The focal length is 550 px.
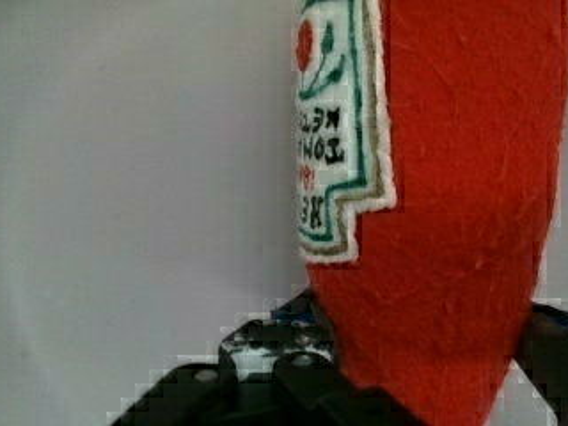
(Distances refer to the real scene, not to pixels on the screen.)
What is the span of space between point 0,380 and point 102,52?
0.111 meters

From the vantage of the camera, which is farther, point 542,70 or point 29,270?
point 29,270

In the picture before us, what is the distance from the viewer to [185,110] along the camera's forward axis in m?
0.176

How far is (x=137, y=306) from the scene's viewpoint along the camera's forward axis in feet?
0.603

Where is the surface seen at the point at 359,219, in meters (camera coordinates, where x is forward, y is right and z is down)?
(0.128, 0.018, 0.001)

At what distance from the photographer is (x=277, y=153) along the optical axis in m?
0.177

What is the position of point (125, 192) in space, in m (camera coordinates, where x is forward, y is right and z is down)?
(0.180, -0.051, -0.007)

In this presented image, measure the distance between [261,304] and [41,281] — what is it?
72 mm

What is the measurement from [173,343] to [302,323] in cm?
7.0

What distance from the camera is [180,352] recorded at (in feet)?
0.608

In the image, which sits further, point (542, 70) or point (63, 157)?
point (63, 157)

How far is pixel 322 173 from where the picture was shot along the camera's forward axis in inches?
5.19

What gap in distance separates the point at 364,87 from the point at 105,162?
9.5cm

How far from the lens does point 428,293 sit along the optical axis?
0.131m

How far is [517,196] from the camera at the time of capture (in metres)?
0.125

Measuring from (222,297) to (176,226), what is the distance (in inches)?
1.10

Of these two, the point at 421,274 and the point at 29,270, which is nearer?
the point at 421,274

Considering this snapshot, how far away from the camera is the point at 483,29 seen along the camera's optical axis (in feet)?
0.381

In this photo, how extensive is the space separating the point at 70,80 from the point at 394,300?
0.398 ft

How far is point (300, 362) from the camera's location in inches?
4.32

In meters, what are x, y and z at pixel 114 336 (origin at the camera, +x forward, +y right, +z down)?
(0.185, -0.056, 0.041)
